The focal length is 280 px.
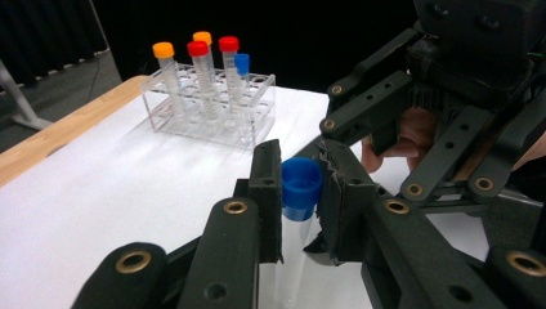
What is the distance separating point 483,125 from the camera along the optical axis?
11.0 cm

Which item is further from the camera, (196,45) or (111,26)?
(111,26)

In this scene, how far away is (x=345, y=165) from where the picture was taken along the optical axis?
86mm

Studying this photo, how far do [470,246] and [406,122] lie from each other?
16.2 cm

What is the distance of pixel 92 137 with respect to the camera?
385mm

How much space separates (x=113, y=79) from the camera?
1957 millimetres

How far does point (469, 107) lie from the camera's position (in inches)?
4.60

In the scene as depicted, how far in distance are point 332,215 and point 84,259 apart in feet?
0.838

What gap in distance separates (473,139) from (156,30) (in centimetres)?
135.9

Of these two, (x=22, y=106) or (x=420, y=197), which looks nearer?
(x=420, y=197)

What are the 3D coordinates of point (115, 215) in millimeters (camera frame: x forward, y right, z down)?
(282, -160, 61)

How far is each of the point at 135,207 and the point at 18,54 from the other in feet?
7.170

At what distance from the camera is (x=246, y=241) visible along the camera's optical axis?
6.0 cm

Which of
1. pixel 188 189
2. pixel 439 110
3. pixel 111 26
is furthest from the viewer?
pixel 111 26

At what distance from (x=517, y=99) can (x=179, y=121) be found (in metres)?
0.347

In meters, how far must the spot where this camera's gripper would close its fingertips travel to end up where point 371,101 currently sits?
0.060

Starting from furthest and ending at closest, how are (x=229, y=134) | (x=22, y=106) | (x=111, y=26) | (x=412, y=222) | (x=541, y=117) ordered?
(x=22, y=106)
(x=111, y=26)
(x=229, y=134)
(x=541, y=117)
(x=412, y=222)

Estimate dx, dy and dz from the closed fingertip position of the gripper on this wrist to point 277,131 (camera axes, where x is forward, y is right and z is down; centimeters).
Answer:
(27.9, -0.3, -4.0)

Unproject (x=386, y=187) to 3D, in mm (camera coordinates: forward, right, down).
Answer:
(310, 127, 36)

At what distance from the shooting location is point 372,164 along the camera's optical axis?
195 mm

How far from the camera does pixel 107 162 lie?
34.4 cm

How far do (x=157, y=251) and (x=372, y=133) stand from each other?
0.128 meters

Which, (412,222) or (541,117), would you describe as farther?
(541,117)

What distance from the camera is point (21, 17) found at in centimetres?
174.0

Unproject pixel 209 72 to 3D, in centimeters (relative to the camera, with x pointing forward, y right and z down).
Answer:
(32.7, -7.5, -9.7)

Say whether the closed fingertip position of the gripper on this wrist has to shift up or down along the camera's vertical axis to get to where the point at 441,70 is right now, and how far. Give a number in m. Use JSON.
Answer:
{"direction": "up", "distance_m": 0.046}

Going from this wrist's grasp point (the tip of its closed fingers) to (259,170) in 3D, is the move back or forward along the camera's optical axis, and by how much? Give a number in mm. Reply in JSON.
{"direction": "back", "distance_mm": 28}
